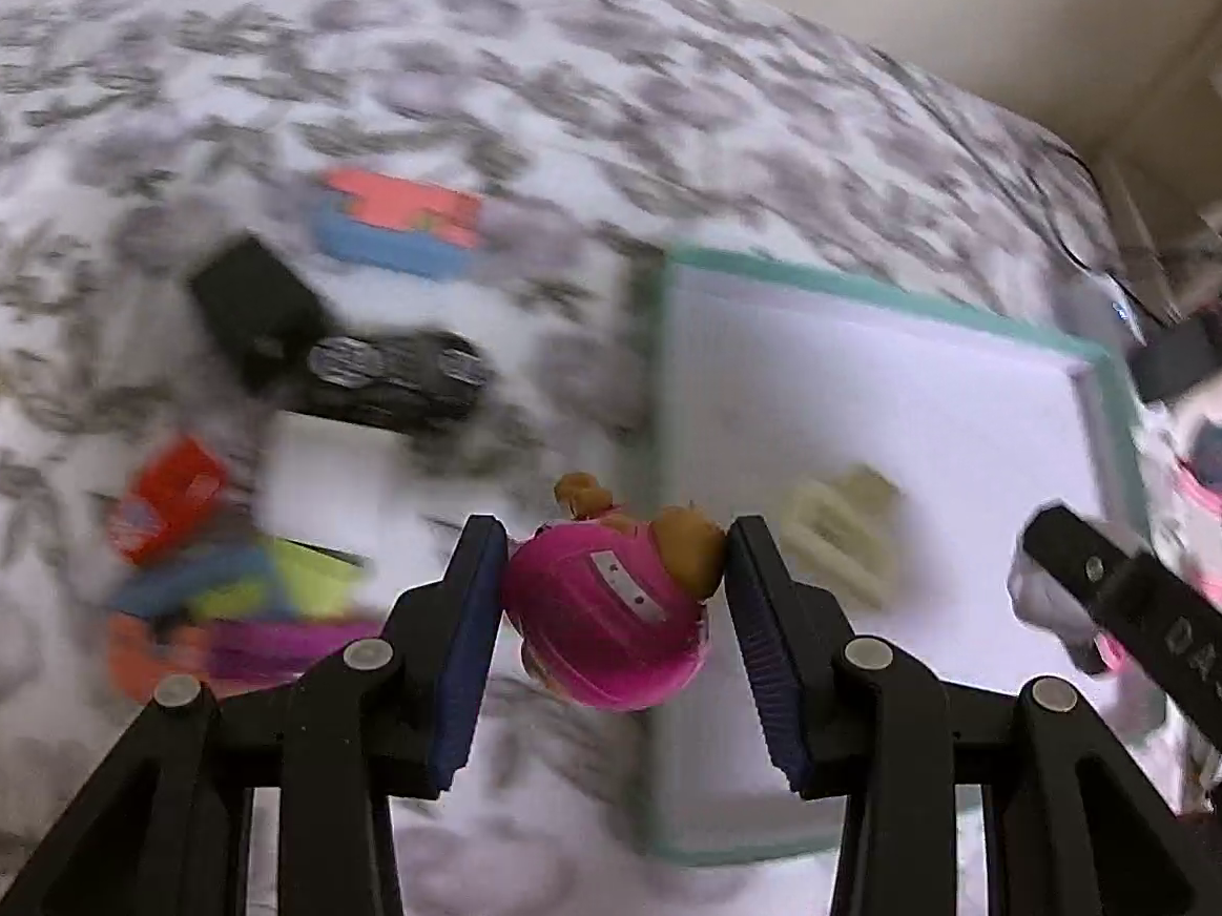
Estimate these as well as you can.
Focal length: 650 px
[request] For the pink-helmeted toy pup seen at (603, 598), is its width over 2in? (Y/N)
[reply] N.
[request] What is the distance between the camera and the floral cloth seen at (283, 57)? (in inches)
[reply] About 11.9in.
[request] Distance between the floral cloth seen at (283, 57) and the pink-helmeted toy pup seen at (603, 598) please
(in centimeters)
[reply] About 34.6cm.
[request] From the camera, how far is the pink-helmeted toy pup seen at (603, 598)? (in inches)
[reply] About 4.1in.
